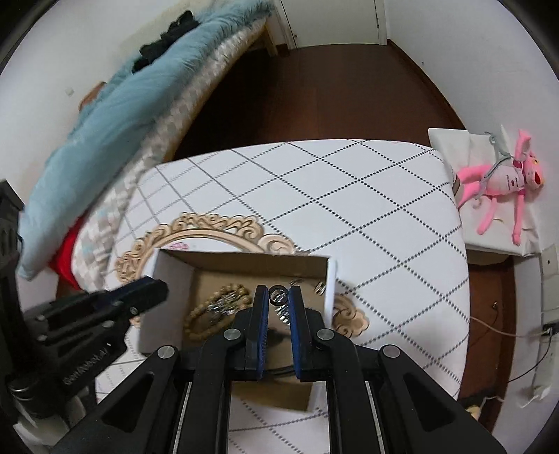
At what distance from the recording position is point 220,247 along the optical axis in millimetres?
267

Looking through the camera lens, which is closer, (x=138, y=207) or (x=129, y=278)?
(x=129, y=278)

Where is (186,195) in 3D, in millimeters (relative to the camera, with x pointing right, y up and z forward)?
(-149, 68, 323)

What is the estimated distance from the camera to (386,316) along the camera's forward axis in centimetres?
18.5

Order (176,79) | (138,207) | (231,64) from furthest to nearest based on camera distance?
(231,64), (176,79), (138,207)

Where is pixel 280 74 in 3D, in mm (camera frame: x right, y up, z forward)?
(19, 1165, 1222)

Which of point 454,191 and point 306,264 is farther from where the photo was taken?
point 454,191

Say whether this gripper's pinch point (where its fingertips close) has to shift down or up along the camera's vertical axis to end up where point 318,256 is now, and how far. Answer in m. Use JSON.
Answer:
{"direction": "up", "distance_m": 0.022}

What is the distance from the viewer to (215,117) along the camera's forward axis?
3.820 feet

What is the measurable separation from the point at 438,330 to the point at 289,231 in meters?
0.204

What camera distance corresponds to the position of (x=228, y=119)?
1115 millimetres

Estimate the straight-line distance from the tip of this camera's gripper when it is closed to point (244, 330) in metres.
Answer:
0.045

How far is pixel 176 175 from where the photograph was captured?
35.3 centimetres

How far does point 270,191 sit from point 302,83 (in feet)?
4.070

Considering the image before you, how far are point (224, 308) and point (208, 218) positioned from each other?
128 millimetres

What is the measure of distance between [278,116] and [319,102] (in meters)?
0.240

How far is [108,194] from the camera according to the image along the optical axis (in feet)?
1.258

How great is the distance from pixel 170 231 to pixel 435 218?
366 millimetres

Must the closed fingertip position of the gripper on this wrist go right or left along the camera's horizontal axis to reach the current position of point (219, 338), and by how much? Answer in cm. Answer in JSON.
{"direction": "left", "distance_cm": 2.5}

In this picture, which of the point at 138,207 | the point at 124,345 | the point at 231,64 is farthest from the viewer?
the point at 231,64

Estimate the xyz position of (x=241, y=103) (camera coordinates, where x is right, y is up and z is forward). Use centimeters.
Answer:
(-22.5, 83.9, 115.4)

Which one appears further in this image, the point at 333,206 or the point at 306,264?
the point at 333,206

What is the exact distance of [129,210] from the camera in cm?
36.4

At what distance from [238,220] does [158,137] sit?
0.408 meters

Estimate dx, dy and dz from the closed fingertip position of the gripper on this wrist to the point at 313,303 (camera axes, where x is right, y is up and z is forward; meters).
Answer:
(0.035, -0.030, 0.080)

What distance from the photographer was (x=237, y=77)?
4.497ft

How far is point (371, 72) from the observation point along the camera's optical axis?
3.332 ft
